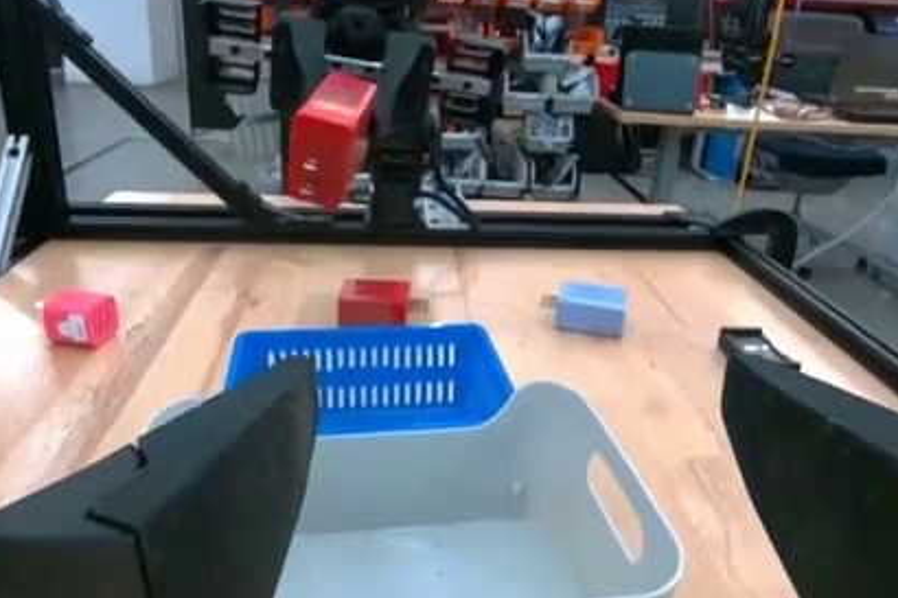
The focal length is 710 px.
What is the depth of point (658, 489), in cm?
38.7
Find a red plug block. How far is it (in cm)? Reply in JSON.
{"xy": [79, 312], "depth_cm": 49.6}
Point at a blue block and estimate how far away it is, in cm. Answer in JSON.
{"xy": [590, 312], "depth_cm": 56.1}
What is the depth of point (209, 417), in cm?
8.0
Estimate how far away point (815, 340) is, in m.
0.572
